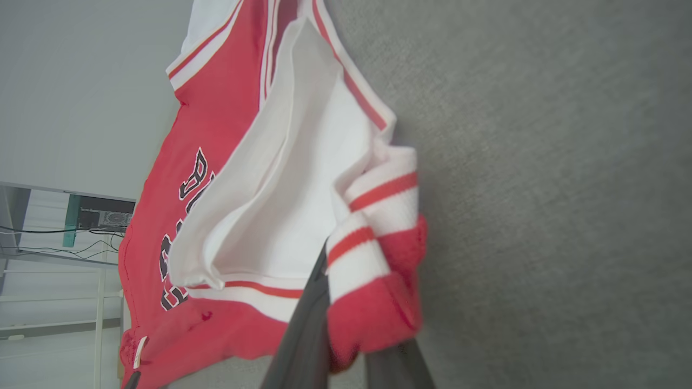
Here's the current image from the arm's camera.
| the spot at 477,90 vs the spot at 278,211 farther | spot at 278,211 |
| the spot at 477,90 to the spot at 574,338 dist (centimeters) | 7.3 |
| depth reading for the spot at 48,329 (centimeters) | 148.6 |
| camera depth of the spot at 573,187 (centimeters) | 6.4 |
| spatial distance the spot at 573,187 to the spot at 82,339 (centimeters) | 240.4 |
